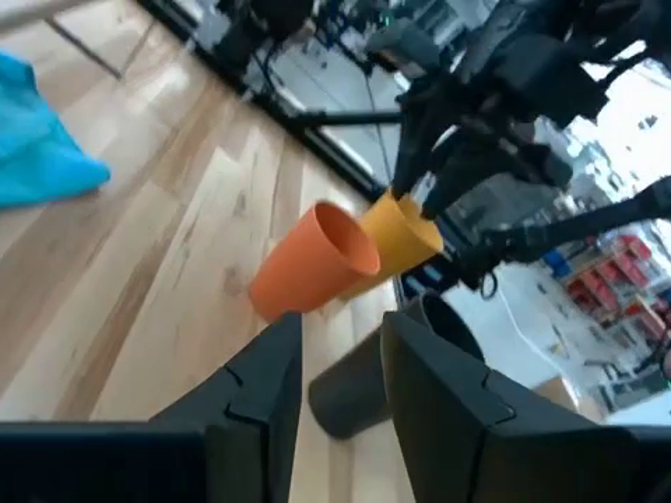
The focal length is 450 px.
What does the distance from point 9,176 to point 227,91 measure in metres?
0.439

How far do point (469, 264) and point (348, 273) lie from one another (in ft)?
2.081

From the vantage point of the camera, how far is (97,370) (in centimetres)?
25.0

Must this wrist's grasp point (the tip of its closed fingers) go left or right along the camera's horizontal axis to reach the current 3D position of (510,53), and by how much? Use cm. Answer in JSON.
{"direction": "right", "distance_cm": 11.7}

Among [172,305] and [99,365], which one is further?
[172,305]

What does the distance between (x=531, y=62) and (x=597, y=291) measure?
4.771 m

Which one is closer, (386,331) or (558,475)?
(558,475)

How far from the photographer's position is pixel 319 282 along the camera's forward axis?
359 mm

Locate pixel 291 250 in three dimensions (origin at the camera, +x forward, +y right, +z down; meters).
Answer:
(0.365, -0.036, 0.000)

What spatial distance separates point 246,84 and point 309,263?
44.6 centimetres

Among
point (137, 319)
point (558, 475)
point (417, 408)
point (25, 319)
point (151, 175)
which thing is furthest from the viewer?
point (151, 175)

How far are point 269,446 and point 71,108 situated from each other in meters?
0.422

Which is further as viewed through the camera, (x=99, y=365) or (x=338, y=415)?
(x=338, y=415)

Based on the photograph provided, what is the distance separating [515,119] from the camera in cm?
31.7

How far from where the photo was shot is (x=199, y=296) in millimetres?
354

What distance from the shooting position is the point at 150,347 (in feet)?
0.946

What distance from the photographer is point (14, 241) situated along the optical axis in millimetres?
263

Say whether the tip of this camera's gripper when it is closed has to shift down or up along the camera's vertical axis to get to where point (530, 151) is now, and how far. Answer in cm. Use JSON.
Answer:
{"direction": "up", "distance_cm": 9.0}

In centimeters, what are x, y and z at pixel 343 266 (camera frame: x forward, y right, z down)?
(34.4, 0.5, 1.1)

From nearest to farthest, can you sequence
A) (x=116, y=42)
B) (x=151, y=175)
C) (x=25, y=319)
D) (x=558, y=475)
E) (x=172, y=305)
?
1. (x=558, y=475)
2. (x=25, y=319)
3. (x=172, y=305)
4. (x=151, y=175)
5. (x=116, y=42)

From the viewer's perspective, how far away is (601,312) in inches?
173.52

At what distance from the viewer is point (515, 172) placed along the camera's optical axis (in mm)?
332

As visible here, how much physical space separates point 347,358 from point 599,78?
0.893 feet

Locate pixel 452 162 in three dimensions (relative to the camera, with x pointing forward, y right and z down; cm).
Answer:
(36.5, 9.2, -7.0)

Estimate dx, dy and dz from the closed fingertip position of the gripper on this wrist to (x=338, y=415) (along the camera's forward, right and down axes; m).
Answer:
(0.246, -0.001, 0.109)

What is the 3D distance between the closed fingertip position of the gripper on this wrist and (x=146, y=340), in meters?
0.224

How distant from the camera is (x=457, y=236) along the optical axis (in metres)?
2.842
